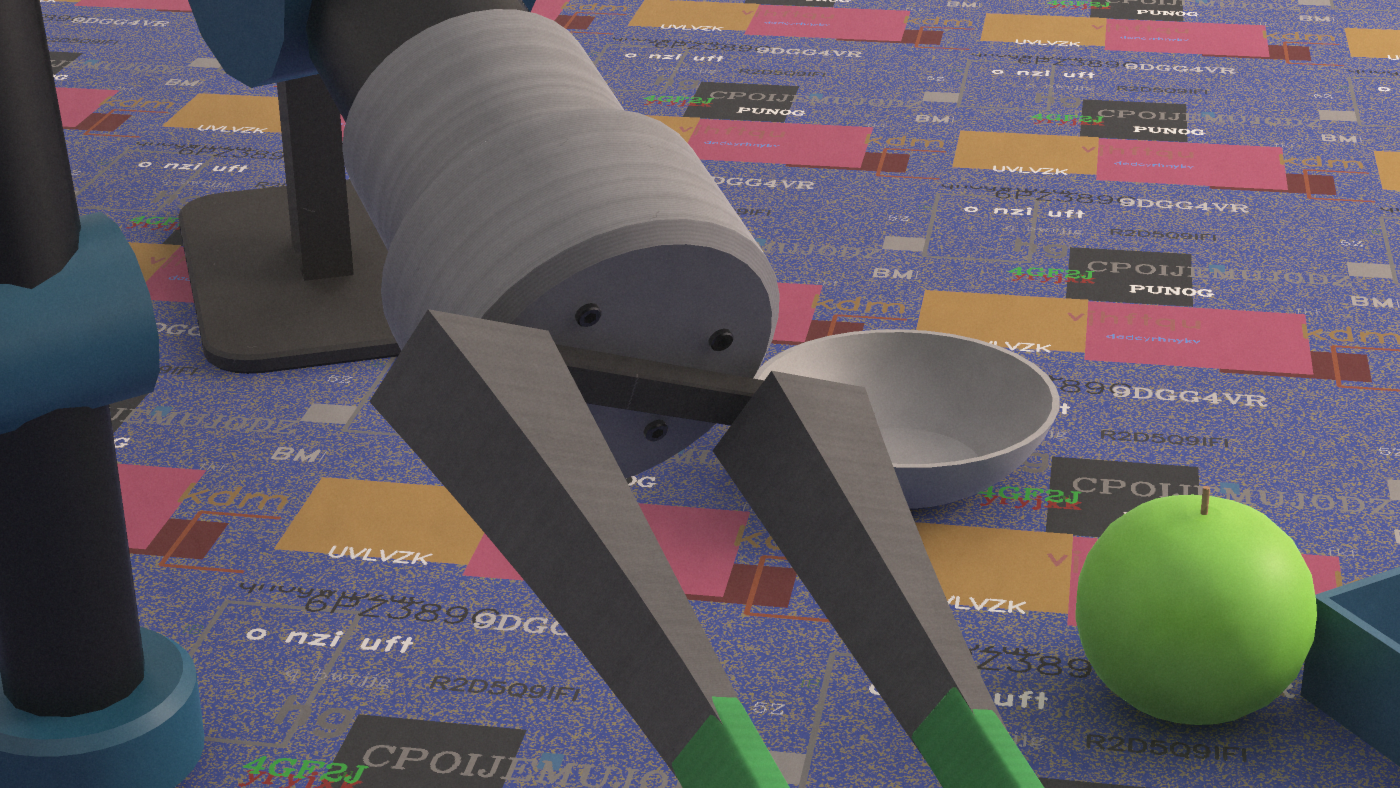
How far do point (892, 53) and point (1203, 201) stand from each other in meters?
0.305

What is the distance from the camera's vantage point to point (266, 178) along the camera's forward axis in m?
1.321

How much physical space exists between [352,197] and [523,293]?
0.857 meters

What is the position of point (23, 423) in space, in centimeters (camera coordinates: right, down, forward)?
(-21.1, 0.9, 72.6)

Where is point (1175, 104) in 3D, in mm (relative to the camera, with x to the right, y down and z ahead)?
(290, -177, 1418)

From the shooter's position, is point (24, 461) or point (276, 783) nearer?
point (24, 461)

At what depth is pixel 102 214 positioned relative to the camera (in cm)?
74.4

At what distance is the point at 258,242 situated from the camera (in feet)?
3.968

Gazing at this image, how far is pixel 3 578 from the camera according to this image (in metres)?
0.755

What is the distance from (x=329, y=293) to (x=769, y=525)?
72.2cm

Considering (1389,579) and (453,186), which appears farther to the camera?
(1389,579)

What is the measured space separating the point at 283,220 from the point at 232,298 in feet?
0.336

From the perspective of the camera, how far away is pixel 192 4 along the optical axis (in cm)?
55.3

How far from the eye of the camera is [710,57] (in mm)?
1510

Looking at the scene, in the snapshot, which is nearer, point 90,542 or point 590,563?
point 590,563

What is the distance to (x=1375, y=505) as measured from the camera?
966mm

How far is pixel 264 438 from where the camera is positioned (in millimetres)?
1031

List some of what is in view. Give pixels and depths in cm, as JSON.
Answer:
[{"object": "bowl", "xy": [937, 404], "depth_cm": 102.7}]
